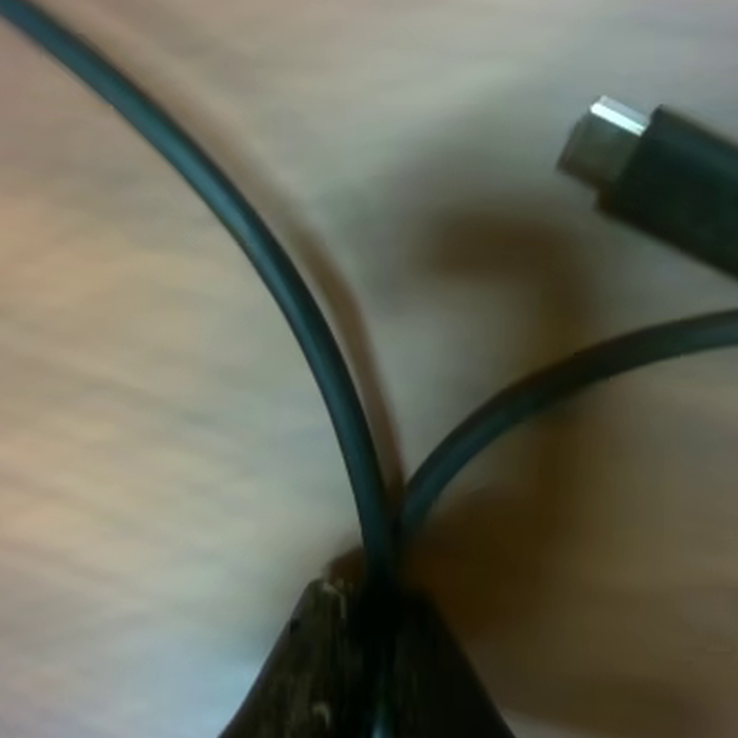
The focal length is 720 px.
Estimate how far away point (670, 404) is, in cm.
8.9
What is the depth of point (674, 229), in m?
0.085
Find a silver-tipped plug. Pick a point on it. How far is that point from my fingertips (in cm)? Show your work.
Where the fingertips would meet: at (389, 621), depth ≈ 9.5 cm
Silver-tipped plug: at (610, 127), depth ≈ 8.6 cm
Forward = object depth − fingertip depth = 8.6 − 9.5 = -0.9 cm
Right of the fingertips ≈ 2.7 cm
Down from the fingertips ≈ -6.2 cm
Total distance = √(forward² + right² + down²) = √((-0.9)² + 2.7² + (-6.2)²) = 6.8 cm
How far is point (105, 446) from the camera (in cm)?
10.0
